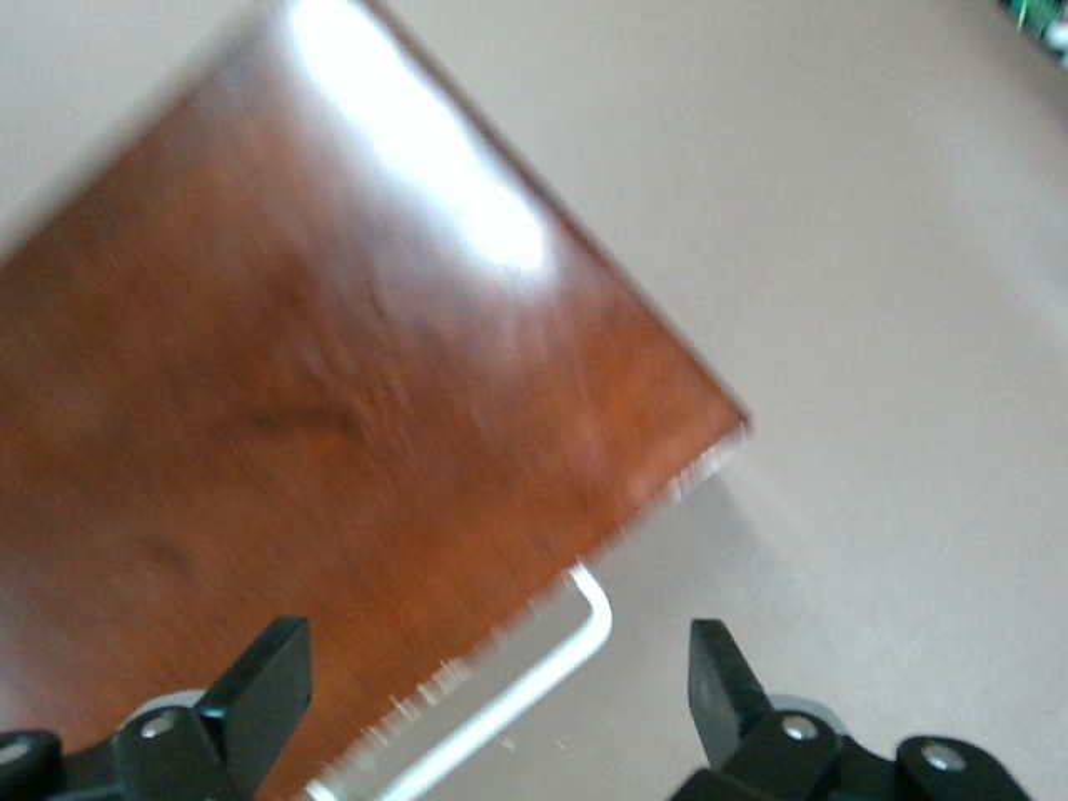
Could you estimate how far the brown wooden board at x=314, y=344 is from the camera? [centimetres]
Roughly 25.2 centimeters
